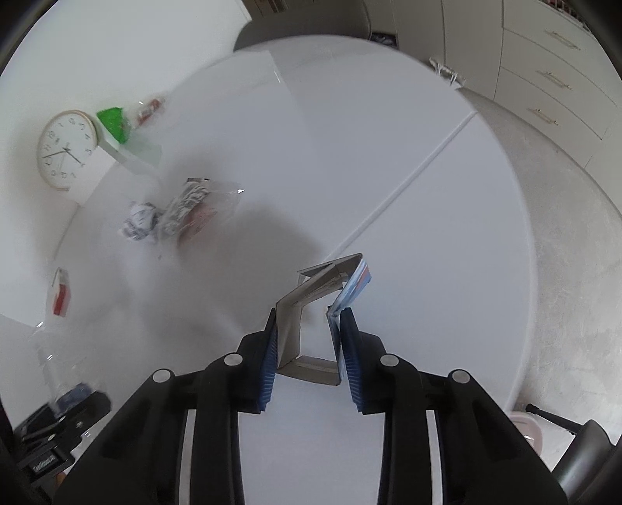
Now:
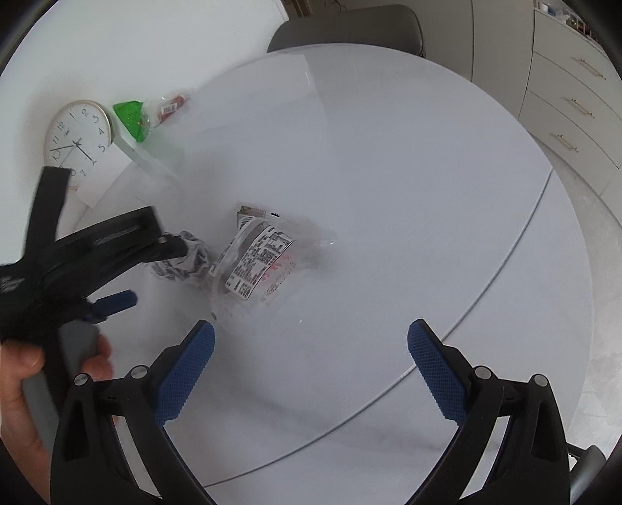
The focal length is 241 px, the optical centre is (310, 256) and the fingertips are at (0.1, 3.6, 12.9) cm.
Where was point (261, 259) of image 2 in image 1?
[186, 206]
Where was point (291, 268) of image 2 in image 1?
[211, 212]
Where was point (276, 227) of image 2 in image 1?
[203, 186]
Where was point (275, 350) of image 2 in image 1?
[200, 279]
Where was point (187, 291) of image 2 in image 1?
[148, 248]
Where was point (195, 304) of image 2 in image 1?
[153, 255]
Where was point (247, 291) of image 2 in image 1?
[175, 228]
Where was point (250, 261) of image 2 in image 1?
[180, 209]
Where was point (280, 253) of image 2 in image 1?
[199, 200]
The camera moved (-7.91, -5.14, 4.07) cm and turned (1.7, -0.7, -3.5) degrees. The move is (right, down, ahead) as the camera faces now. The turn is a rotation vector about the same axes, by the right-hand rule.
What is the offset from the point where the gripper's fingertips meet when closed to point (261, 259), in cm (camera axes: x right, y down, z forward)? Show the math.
Match in image 1: (186, 206)
Lens distortion: too large to triangulate
Depth ≈ 16.9 cm
Right of the camera = (x - centre x) * depth / focal length = (261 - 310) * 16.9 / 241 = -3.4 cm
Down from the camera = (y - centre y) * depth / focal length = (259 - 256) * 16.9 / 241 = 0.2 cm
Offset = (right, down, depth) - fingertips = (-3.4, 0.2, 16.9) - (0.1, 3.6, 12.9) = (-3.5, -3.4, 4.0) cm
Between the fingers? no
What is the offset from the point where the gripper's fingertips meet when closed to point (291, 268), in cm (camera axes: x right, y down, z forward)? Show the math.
Match in image 1: (211, 212)
Lens distortion: too large to triangulate
Depth ≈ 18.8 cm
Right of the camera = (x - centre x) * depth / focal length = (291 - 310) * 18.8 / 241 = -1.5 cm
Down from the camera = (y - centre y) * depth / focal length = (268 - 256) * 18.8 / 241 = 0.9 cm
Offset = (right, down, depth) - fingertips = (-1.5, 0.9, 18.8) - (0.1, 3.6, 12.9) = (-1.6, -2.7, 5.9) cm
Between the fingers? no
